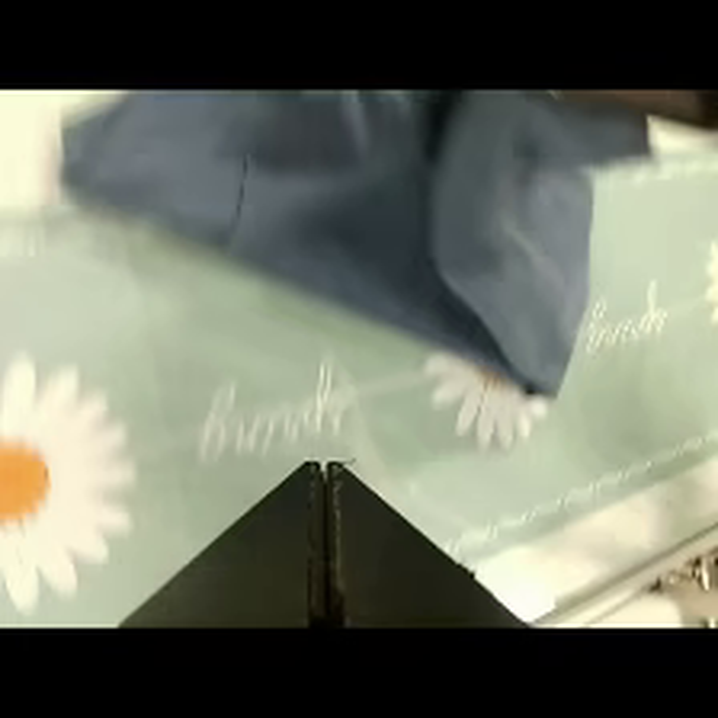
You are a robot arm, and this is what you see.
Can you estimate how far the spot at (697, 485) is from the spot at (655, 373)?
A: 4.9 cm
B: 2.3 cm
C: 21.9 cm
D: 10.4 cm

D: 10.4 cm

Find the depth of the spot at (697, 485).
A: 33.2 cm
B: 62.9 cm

B: 62.9 cm

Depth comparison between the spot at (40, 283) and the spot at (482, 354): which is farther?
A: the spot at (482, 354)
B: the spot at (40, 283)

A: the spot at (482, 354)

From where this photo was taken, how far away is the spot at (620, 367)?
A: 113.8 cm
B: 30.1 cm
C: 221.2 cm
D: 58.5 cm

D: 58.5 cm

